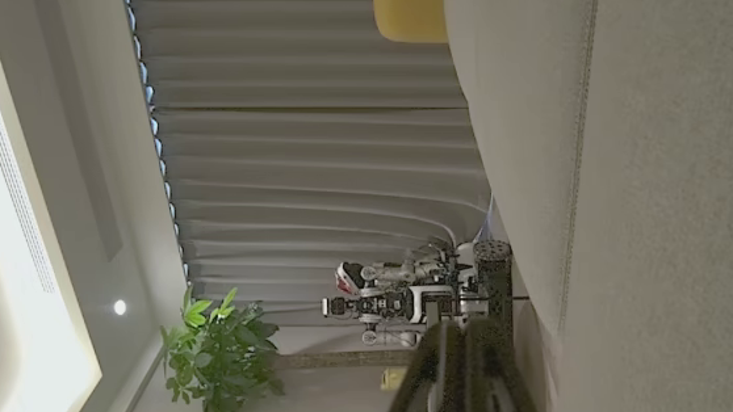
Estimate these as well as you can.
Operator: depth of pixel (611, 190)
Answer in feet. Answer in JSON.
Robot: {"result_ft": 1.2}
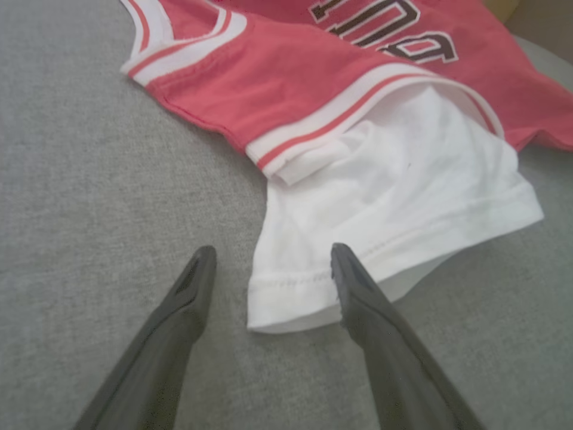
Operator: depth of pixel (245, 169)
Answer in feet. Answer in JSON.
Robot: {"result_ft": 0.4}
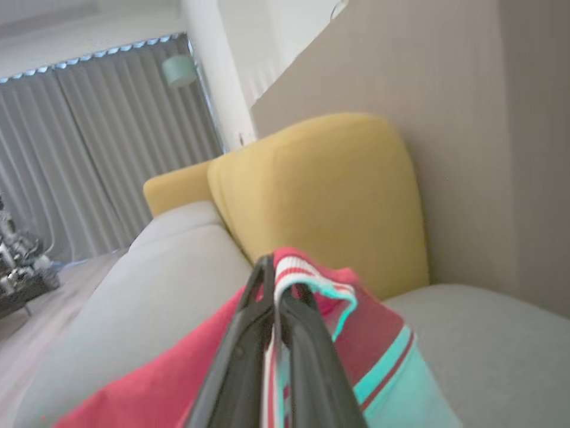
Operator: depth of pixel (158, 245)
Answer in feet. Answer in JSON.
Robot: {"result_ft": 4.2}
